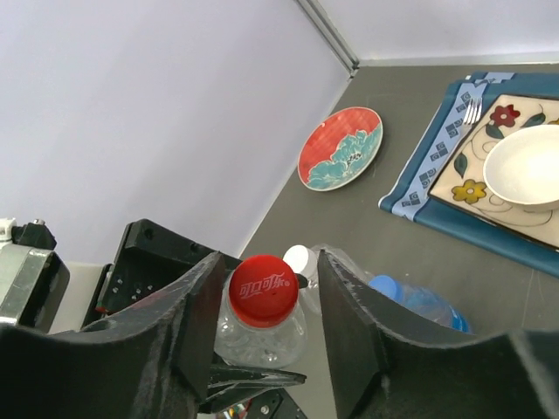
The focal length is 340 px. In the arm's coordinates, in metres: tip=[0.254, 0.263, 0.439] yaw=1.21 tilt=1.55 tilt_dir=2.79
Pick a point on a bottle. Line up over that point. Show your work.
Bottle: pixel (247, 340)
Where the gripper would land: (270, 258)
Error right in the image ≈ -0.045 m
Error up in the image ≈ -0.018 m
Image right, in the arm's axes = (cos(yaw), sin(yaw)) = (cos(1.21), sin(1.21)) = (0.353, 0.936)
Image up, in the arm's axes = (-sin(yaw), cos(yaw)) = (-0.936, 0.353)
Move = error right · image right + error up · image up = -0.045 · (0.353, 0.936) + (-0.018) · (-0.936, 0.353) = (0.001, -0.048) m
Target = tip + move = (0.254, 0.263) + (0.001, -0.048) = (0.255, 0.215) m
Distance to move = √(0.001² + (-0.048)²) = 0.048 m
Already lined up (within 0.02 m)? 0.048 ≥ 0.02, so no
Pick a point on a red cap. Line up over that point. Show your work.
Red cap: pixel (265, 284)
Where the gripper would land: (270, 258)
Error right in the image ≈ -0.002 m
Error up in the image ≈ -0.012 m
Image right, in the arm's axes = (cos(yaw), sin(yaw)) = (cos(1.21), sin(1.21)) = (0.353, 0.936)
Image up, in the arm's axes = (-sin(yaw), cos(yaw)) = (-0.936, 0.353)
Move = error right · image right + error up · image up = -0.002 · (0.353, 0.936) + (-0.012) · (-0.936, 0.353) = (0.011, -0.006) m
Target = tip + move = (0.254, 0.263) + (0.011, -0.006) = (0.265, 0.257) m
Distance to move = √(0.011² + (-0.006)²) = 0.013 m
Already lined up (within 0.02 m)? 0.013 < 0.02, so yes
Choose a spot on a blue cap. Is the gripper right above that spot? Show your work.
Blue cap: pixel (387, 285)
Where the gripper would land: (270, 258)
Error right in the image ≈ -0.024 m (measured parallel to the ground, though from here the point appears right of the landing spot)
Error up in the image ≈ 0.072 m (measured parallel to the ground, though from here the point appears below the landing spot)
Image right, in the arm's axes = (cos(yaw), sin(yaw)) = (cos(1.21), sin(1.21)) = (0.353, 0.936)
Image up, in the arm's axes = (-sin(yaw), cos(yaw)) = (-0.936, 0.353)
Move = error right · image right + error up · image up = -0.024 · (0.353, 0.936) + 0.072 · (-0.936, 0.353) = (-0.076, 0.003) m
Target = tip + move = (0.254, 0.263) + (-0.076, 0.003) = (0.178, 0.266) m
Distance to move = √((-0.076)² + 0.003²) = 0.076 m
Lined up (within 0.02 m)? 0.076 ≥ 0.02, so no
